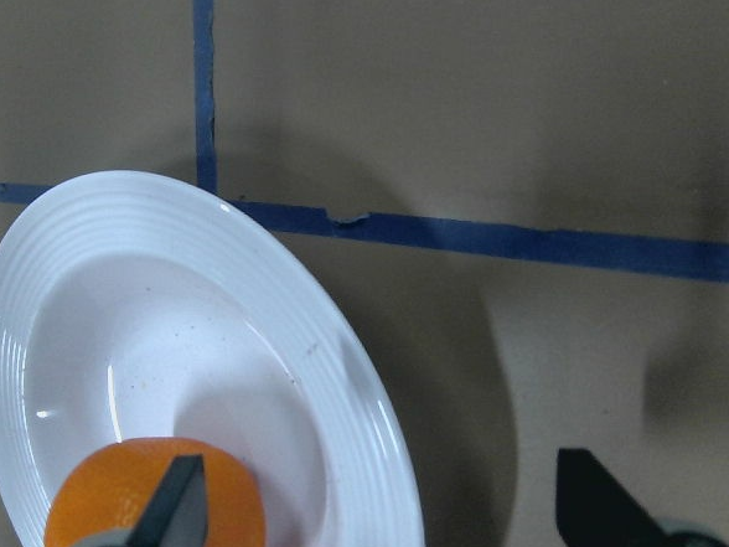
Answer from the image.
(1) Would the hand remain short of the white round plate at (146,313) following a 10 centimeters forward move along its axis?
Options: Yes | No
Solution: No
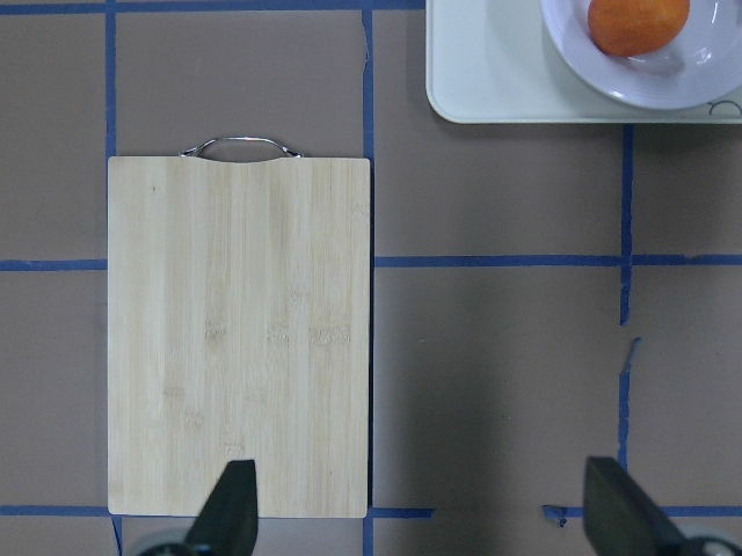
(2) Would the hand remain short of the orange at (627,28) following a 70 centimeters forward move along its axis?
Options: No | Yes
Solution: No
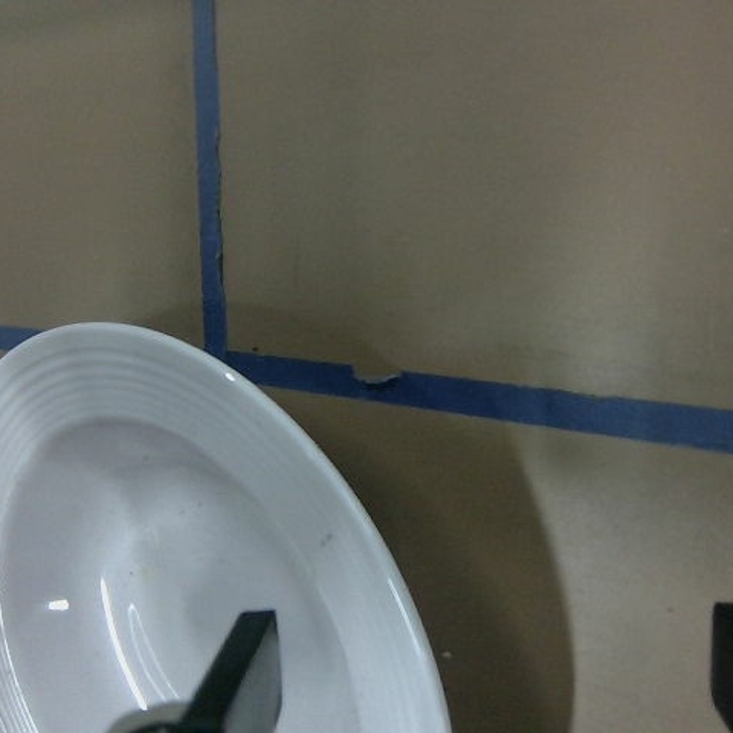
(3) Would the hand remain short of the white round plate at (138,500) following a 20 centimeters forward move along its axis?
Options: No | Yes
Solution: No
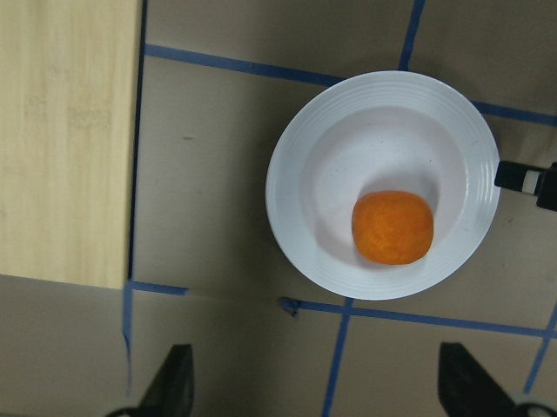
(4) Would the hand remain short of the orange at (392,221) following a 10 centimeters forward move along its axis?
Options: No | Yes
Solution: Yes
